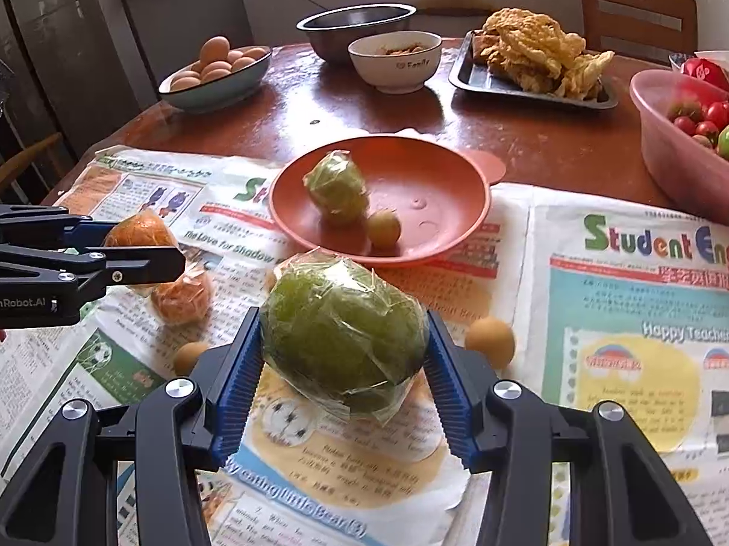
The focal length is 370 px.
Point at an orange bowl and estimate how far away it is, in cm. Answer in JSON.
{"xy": [435, 189], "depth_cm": 26.8}
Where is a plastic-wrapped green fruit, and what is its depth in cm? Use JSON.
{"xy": [345, 336], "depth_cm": 8.8}
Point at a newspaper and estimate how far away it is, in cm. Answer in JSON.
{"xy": [325, 513], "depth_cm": 12.9}
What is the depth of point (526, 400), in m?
0.07
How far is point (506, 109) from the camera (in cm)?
36.1
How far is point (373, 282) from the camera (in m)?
0.10
